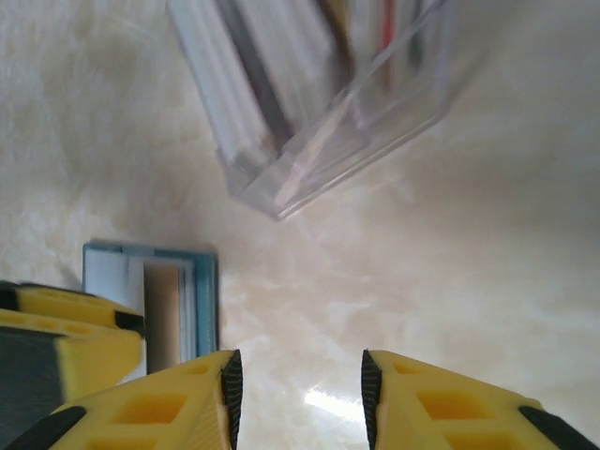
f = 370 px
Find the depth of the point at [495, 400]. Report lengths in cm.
6.5 cm
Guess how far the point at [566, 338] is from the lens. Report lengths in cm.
12.3 cm
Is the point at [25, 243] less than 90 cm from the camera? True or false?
true
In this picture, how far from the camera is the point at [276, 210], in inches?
7.6 in
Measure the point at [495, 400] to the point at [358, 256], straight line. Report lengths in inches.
4.1 in
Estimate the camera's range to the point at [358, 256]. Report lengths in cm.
16.7 cm
